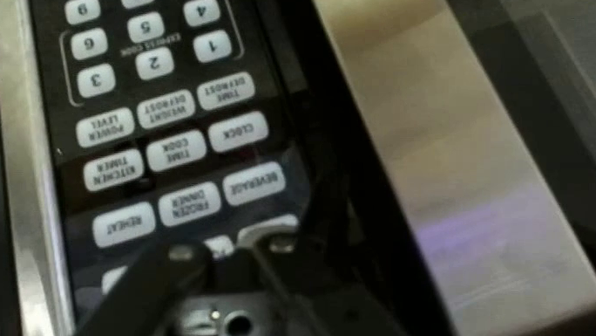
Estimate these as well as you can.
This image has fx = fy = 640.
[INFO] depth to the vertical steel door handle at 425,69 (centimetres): 15.0
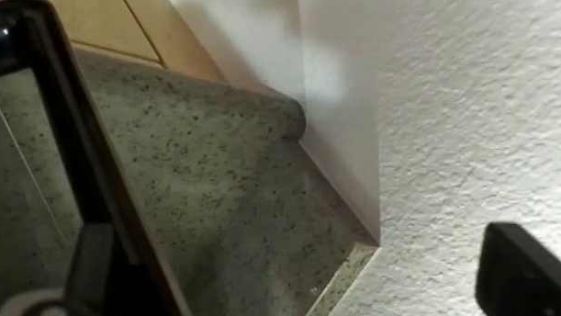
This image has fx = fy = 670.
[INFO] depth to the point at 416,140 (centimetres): 38.9
